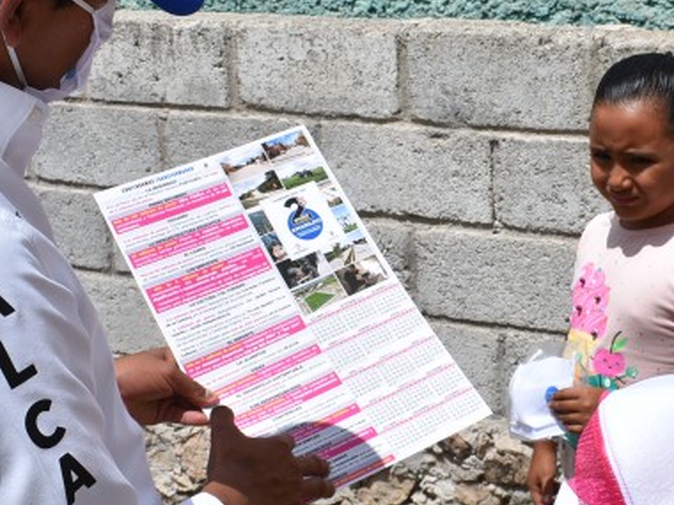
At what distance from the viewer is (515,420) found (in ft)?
8.49

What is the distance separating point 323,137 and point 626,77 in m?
1.30

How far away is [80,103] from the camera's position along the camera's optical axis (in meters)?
4.08

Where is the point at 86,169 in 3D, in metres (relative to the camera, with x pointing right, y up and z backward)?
(-0.87, 0.29, -4.16)

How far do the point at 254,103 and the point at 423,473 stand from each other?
4.36 ft

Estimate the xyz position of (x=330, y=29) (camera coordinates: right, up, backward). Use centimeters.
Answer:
(-2, 69, -358)

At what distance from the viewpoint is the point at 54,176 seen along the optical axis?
4.25 meters

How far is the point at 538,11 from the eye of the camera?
3367mm

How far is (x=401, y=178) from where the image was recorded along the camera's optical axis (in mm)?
3597

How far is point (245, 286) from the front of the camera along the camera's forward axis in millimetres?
2109

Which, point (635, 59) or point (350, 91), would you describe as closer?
point (635, 59)

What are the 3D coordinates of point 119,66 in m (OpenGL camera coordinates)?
(-0.73, 0.63, -3.99)

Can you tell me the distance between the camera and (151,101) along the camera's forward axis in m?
3.97

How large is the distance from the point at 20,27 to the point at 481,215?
2186 millimetres

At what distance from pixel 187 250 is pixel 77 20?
0.65 meters

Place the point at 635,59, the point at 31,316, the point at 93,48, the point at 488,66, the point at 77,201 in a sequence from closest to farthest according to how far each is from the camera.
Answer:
the point at 31,316 < the point at 93,48 < the point at 635,59 < the point at 488,66 < the point at 77,201

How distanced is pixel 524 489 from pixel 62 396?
2518mm

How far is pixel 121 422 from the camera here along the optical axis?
5.11ft

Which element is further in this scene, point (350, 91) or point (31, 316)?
point (350, 91)

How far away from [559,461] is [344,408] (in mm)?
1376

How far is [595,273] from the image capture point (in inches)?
104

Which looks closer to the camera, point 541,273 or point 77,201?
point 541,273

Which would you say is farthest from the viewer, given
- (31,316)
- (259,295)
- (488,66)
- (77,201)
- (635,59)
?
(77,201)
